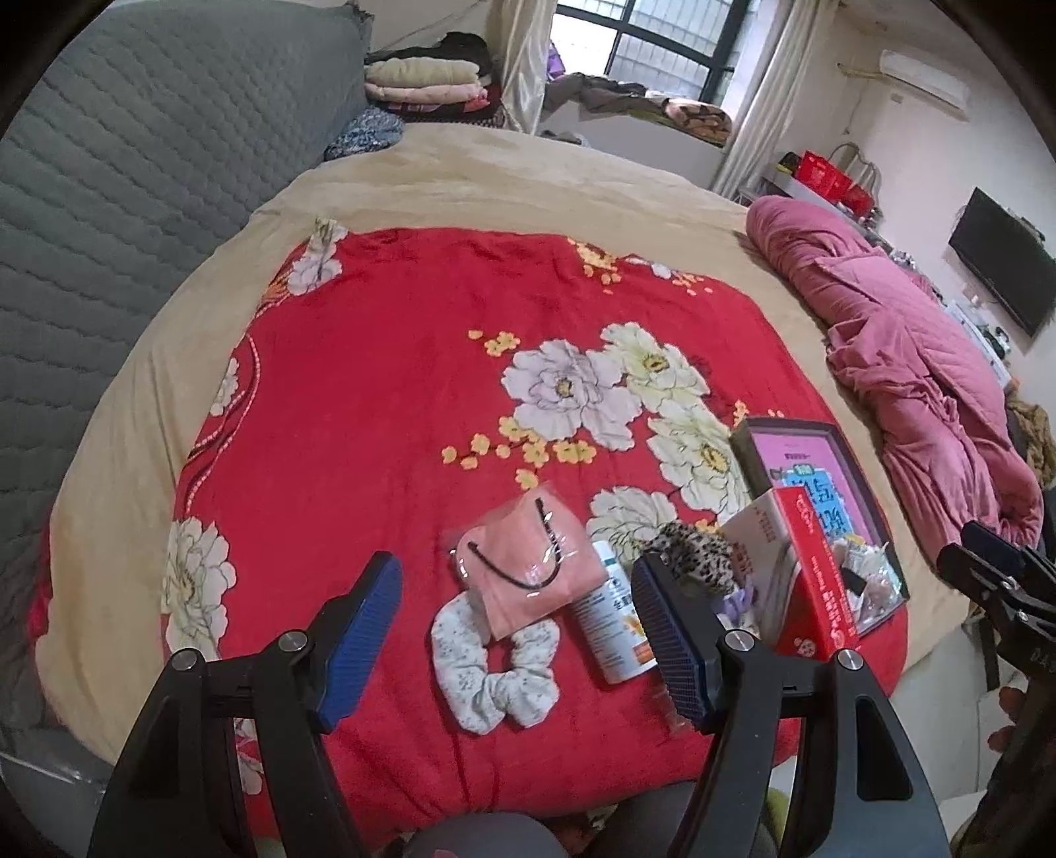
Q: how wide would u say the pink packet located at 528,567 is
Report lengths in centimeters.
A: about 9.7 cm
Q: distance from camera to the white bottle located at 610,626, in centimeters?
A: about 27.1 cm
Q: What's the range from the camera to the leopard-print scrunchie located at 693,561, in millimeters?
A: about 284 mm
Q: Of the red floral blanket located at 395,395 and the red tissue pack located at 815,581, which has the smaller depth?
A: the red tissue pack
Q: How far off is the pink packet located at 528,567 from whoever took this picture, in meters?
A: about 0.279 m
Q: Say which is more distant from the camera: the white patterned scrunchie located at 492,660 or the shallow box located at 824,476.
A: the shallow box
